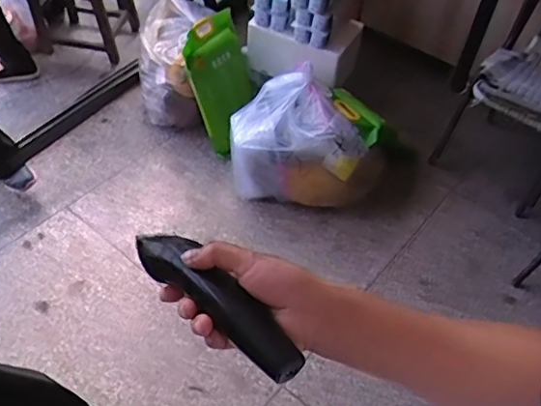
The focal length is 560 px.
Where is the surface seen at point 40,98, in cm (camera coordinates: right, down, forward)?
(-86.1, -39.2, 207.2)

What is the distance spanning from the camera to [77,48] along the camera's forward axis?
2.23m

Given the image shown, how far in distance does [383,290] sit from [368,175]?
1.147ft

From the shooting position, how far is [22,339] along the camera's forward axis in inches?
57.61

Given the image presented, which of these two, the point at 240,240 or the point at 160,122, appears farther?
the point at 160,122

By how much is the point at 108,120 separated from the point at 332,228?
0.90 meters

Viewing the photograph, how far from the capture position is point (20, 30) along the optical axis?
213.1 cm

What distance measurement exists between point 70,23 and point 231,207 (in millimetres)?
1203

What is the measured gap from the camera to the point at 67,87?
2.10 meters

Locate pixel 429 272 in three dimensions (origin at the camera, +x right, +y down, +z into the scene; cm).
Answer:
(48.6, 21.1, 170.1)

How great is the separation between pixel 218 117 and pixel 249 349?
156.1cm

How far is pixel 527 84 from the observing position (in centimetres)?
182.0

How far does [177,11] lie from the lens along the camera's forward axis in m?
1.93

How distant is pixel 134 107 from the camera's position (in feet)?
6.76

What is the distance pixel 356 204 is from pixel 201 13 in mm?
864

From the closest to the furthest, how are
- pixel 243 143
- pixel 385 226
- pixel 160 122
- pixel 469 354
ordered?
pixel 469 354 < pixel 243 143 < pixel 385 226 < pixel 160 122

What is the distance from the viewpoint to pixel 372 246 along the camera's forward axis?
1.76 m

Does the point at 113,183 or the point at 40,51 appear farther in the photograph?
the point at 40,51

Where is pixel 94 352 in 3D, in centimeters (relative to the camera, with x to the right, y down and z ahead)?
(-46.4, 39.3, 146.0)

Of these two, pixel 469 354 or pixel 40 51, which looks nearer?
pixel 469 354

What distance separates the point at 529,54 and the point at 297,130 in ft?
3.00

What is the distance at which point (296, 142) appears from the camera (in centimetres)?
162.7

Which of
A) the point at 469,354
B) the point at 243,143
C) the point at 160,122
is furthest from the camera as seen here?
the point at 160,122
